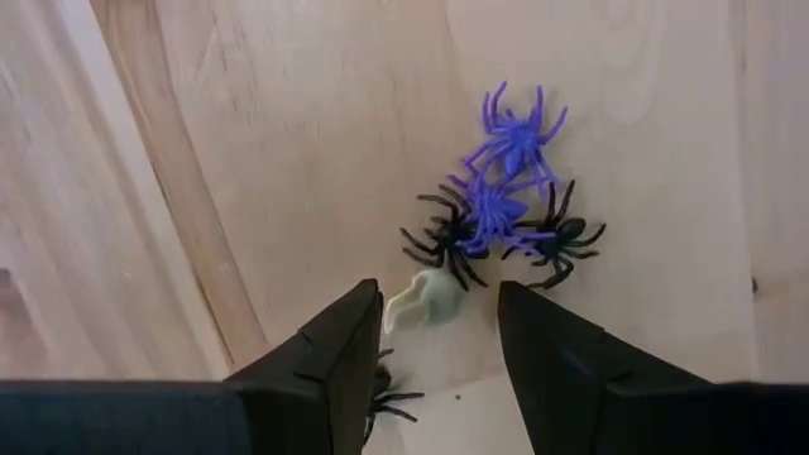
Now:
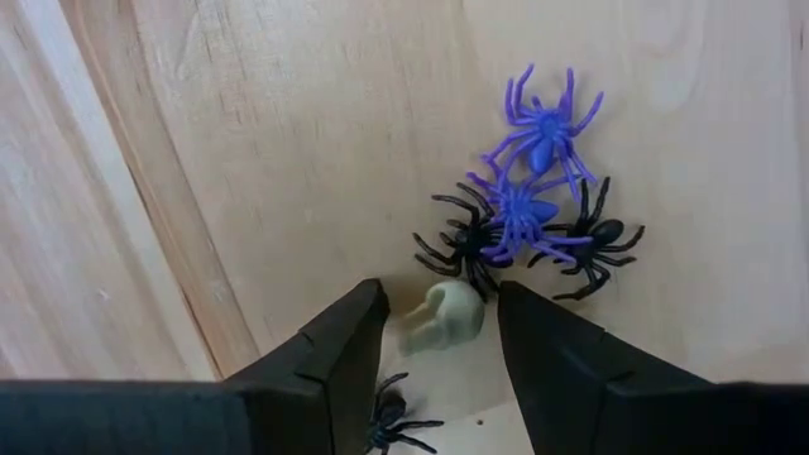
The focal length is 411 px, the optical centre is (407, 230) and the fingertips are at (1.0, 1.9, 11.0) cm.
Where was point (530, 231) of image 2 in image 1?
[501, 227]
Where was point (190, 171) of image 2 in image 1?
[204, 165]
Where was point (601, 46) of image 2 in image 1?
[571, 65]
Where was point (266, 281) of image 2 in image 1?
[269, 265]
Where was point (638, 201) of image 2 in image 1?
[600, 202]
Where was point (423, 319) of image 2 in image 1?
[407, 301]
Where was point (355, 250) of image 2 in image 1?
[350, 240]
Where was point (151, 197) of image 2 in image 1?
[169, 188]
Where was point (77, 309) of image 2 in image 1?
[102, 286]
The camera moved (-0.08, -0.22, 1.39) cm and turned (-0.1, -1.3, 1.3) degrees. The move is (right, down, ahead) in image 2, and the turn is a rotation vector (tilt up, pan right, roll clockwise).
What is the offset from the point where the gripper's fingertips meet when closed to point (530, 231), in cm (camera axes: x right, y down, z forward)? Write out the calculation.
Match in image 1: (501, 227)
Lens distortion: small
Without the rotation = (501, 227) rotated by (0.1, 1.3, -1.3) degrees = (511, 224)
Shift in x = 511 − 530 = -19 px
Pixels from centre = 511 − 407 = 104 px
Depth = (focal length × move right − pixels from centre × move ahead) ÷ shift = (411 × (-0.08) − 104 × 1.39) ÷ (-19) = (-32.88 − 144.56) ÷ (-19) = -177.44 ÷ (-19) = 9.3 cm
Right of the camera = (x − centre x) × depth ÷ focal length = (530 − 407) × 9.3 ÷ 411 = 2.8 cm
Down from the camera = (y − centre y) × depth ÷ focal length = (231 − 230) × 9.3 ÷ 411 = 0.0 cm
From the fingertips = (right, down, depth) − fingertips = (2.8, 0.0, 9.3) − (1.0, 1.9, 11.0) = (1.8, -1.9, -1.7) cm
Would closing now pinch that exact spot? no
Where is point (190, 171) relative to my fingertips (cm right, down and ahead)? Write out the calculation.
Match in image 1: (204, 165)
Lens distortion: small
Without the rotation = (204, 165) rotated by (0.1, 1.3, -1.3) degrees = (214, 169)
Shift in x = 214 − 190 = 24 px
Pixels from centre = 214 − 407 = -193 px
Depth = (focal length × move right − pixels from centre × move ahead) ÷ shift = (411 × (-0.08) − (-193) × 1.39) ÷ 24 = (-32.88 − (-268.27)) ÷ 24 = 235.39 ÷ 24 = 9.8 cm
Right of the camera = (x − centre x) × depth ÷ focal length = (190 − 407) × 9.8 ÷ 411 = -5.2 cm
Down from the camera = (y − centre y) × depth ÷ focal length = (171 − 230) × 9.8 ÷ 411 = -1.4 cm
From the fingertips = (right, down, depth) − fingertips = (-5.2, -1.4, 9.8) − (1.0, 1.9, 11.0) = (-6.2, -3.3, -1.2) cm
Would closing now pinch that exact spot? no
